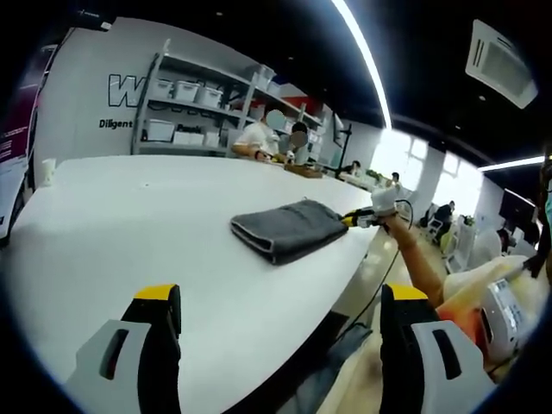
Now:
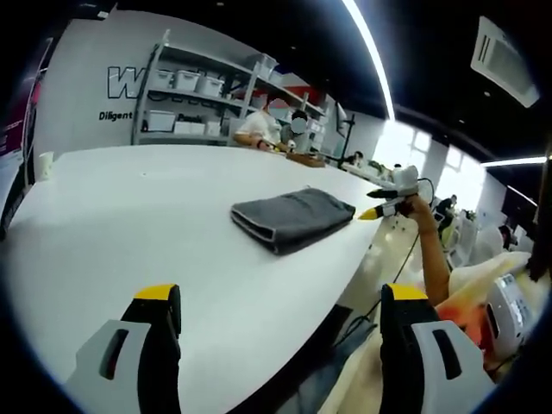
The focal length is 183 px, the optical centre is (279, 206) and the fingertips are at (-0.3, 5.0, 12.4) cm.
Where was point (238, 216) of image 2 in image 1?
[238, 228]
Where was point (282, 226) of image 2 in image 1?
[280, 237]
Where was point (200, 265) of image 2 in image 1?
[201, 273]
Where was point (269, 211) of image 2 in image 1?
[267, 223]
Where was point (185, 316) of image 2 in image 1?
[185, 321]
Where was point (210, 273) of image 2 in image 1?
[210, 282]
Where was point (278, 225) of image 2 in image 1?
[276, 236]
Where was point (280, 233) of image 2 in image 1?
[278, 244]
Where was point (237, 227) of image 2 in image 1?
[237, 238]
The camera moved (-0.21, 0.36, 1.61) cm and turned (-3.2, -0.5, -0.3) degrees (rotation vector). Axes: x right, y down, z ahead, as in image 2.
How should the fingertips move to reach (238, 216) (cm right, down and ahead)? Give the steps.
In image 1: (238, 228)
Lens distortion: small
Without the rotation = (238, 228) rotated by (3.2, 0.5, 0.3) degrees = (240, 217)
Shift in x = 240 − 238 = 2 px, too small to triangulate
Estimated depth ≈ 36.5 cm
Right of the camera = (x − centre x) × depth / focal length = (238 − 279) × 36.5 / 183 = -8.2 cm
Down from the camera = (y − centre y) × depth / focal length = (216 − 206) × 36.5 / 183 = 2.0 cm
Offset = (right, down, depth) − fingertips = (-8.2, 2.0, 36.5) − (-0.3, 5.0, 12.4) = (-7.9, -3.0, 24.1) cm
Is that point where the fingertips would close? no
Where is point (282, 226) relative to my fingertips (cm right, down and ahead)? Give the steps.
In image 1: (280, 237)
Lens distortion: small
Without the rotation = (280, 237) rotated by (3.2, 0.5, 0.3) degrees = (281, 227)
Shift in x = 281 − 282 = -1 px, too small to triangulate
Estimated depth ≈ 33.8 cm
Right of the camera = (x − centre x) × depth / focal length = (282 − 279) × 33.8 / 183 = 0.6 cm
Down from the camera = (y − centre y) × depth / focal length = (226 − 206) × 33.8 / 183 = 3.7 cm
Offset = (right, down, depth) − fingertips = (0.6, 3.7, 33.8) − (-0.3, 5.0, 12.4) = (0.9, -1.3, 21.4) cm
Is that point where the fingertips would close? no
